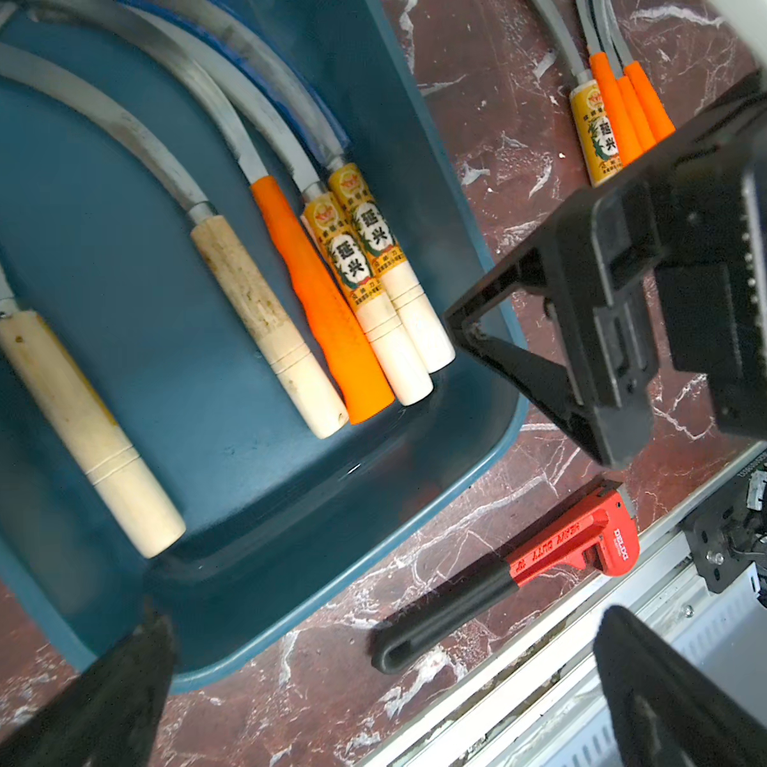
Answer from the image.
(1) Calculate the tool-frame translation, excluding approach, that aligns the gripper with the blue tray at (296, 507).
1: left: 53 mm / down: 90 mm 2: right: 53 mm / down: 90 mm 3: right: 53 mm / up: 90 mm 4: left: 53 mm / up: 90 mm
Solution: 1: left: 53 mm / down: 90 mm
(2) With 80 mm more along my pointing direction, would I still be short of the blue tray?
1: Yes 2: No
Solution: 1: Yes
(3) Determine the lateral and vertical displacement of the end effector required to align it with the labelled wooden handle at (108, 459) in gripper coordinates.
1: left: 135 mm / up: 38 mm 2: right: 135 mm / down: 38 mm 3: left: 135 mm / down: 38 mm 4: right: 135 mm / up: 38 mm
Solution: 3: left: 135 mm / down: 38 mm
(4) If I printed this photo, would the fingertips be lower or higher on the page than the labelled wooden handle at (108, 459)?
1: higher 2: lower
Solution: 2: lower
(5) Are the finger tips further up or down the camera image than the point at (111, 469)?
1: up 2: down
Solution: 2: down
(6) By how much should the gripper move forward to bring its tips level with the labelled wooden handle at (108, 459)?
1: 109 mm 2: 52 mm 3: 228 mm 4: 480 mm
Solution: 1: 109 mm
